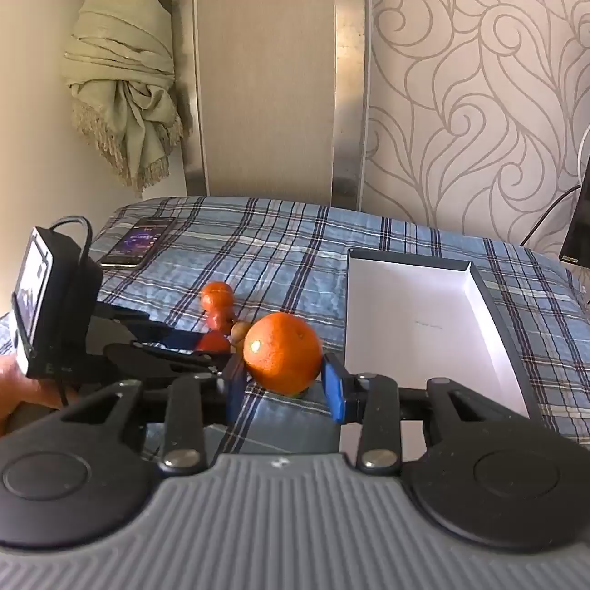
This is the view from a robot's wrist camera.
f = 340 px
In this shot, the vertical image direction of the large orange fruit near [282, 351] with respect to the phone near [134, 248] is down.
To place the phone at the large orange fruit near [282, 351], the robot would have to move it horizontally to the right in the image.
the large orange fruit near [282, 351] is the destination; in depth from the camera, the phone goes closer
